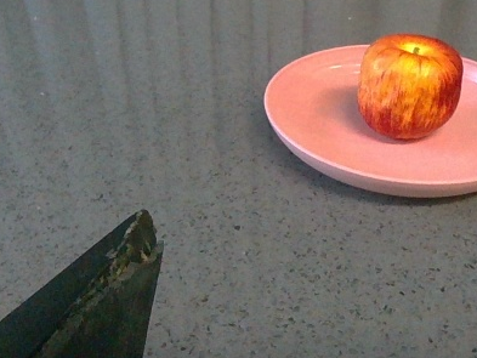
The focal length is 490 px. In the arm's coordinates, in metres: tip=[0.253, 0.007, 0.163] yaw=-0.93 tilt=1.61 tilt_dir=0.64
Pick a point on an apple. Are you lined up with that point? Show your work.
Apple: pixel (410, 85)
Where the gripper would land if lowered straight down: below the image
Gap right in the image ≈ 0.058 m
Gap up in the image ≈ 0.191 m
Image right, in the arm's axes = (cos(yaw), sin(yaw)) = (cos(-0.93), sin(-0.93)) = (0.598, -0.802)
Image up, in the arm's axes = (-sin(yaw), cos(yaw)) = (0.802, 0.598)
Move = gap right · image right + gap up · image up = 0.058 · (0.598, -0.802) + 0.191 · (0.802, 0.598) = (0.188, 0.068) m
New position = tip + move = (0.253, 0.007) + (0.188, 0.068) = (0.441, 0.075) m
Distance to move = √(0.188² + 0.068²) = 0.200 m
Lined up (within 0.02 m)? 0.200 ≥ 0.02, so no
